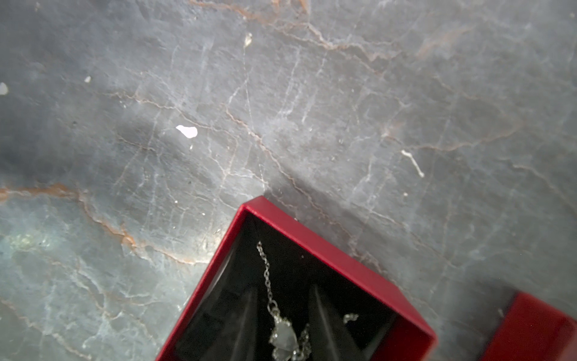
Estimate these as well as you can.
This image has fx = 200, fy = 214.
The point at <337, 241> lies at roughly ten centimetres from the camera.
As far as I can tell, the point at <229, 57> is eleven centimetres from the camera.
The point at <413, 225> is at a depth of ten centimetres.
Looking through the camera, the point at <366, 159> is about ten centimetres away.
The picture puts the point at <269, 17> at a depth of ten centimetres.
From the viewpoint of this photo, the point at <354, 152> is ten centimetres away.
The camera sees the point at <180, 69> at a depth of eleven centimetres.
